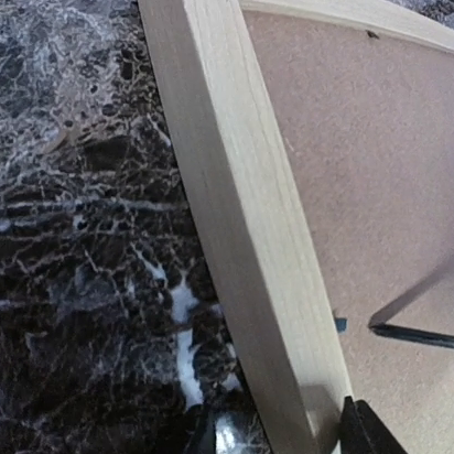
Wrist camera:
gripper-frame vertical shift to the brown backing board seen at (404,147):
up: 0.053 meters
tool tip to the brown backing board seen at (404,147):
0.118 meters
